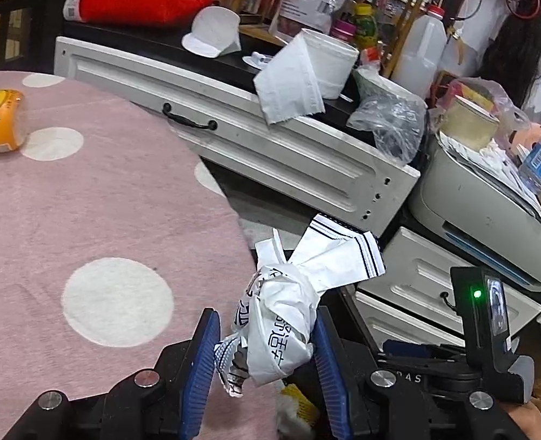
**Question:** In this photo, does point <310, 306> lie less than 21 centimeters from the point the shot was taken from? Return a boolean.
**Answer:** True

**Question:** how far away is the crumpled white printed wrapper at pixel <283, 325> from the camera in this shot
[centimetres]
**Answer:** Roughly 10.5 centimeters from the viewpoint.

**Question:** If I drew a straight line from the printer at pixel <499, 211> to the tissue roll at pixel <310, 71>, how long would it be in centimetres?
**Answer:** Roughly 37.5 centimeters in a straight line.

**Question:** Straight-line distance, point <244, 158> to the crumpled white printed wrapper at pixel <283, 325> in centimetres?
**Answer:** The distance is about 49.6 centimeters.

**Question:** Need the closer of point <8, 220> and the tissue roll at pixel <310, 71> to the camera.
**Answer:** Point <8, 220> is nearer.

**Question:** Tell me the distance from the viewpoint to the printer at pixel <499, 211>. [centimetres]
**Answer:** About 44.7 centimeters.

